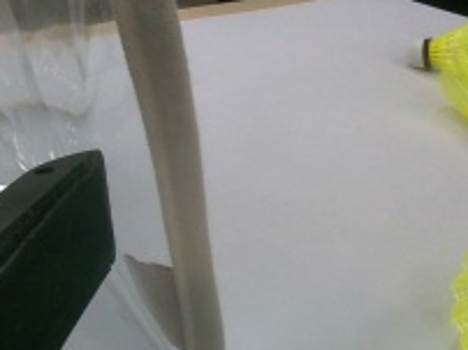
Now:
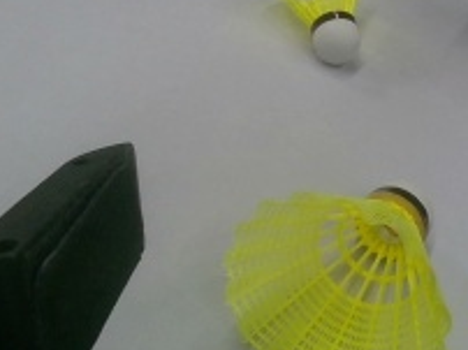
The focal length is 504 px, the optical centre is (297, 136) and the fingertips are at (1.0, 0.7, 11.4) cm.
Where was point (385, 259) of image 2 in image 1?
out of view
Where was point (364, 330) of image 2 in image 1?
out of view
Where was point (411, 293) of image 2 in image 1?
out of view
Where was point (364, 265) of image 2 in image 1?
out of view
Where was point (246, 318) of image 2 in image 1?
[466, 338]
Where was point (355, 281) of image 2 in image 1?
out of view
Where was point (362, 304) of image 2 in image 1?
out of view
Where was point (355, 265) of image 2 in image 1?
out of view
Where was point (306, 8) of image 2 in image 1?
out of view
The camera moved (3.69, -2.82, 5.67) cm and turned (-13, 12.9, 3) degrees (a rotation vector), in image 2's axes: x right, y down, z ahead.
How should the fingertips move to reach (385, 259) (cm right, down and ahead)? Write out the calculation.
Match in image 1: out of view, so can't triangulate
Depth ≈ 18.1 cm
Right of the camera = (x − centre x) × depth ÷ focal length = (385 − 297) × 18.1 ÷ 504 = 3.2 cm
Down from the camera = (y − centre y) × depth ÷ focal length = (259 − 136) × 18.1 ÷ 504 = 4.4 cm
From the fingertips = (right, down, depth) − fingertips = (3.2, 4.4, 18.1) − (1.0, 0.7, 11.4) = (2.2, 3.7, 6.7) cm
Would the fingertips close on that exact spot? no
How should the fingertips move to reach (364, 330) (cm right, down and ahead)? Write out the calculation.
Match in image 1: out of view, so can't triangulate
Depth ≈ 16.1 cm
Right of the camera = (x − centre x) × depth ÷ focal length = (364 − 297) × 16.1 ÷ 504 = 2.1 cm
Down from the camera = (y − centre y) × depth ÷ focal length = (330 − 136) × 16.1 ÷ 504 = 6.2 cm
From the fingertips = (right, down, depth) − fingertips = (2.1, 6.2, 16.1) − (1.0, 0.7, 11.4) = (1.1, 5.5, 4.7) cm
Would the fingertips close on that exact spot? no
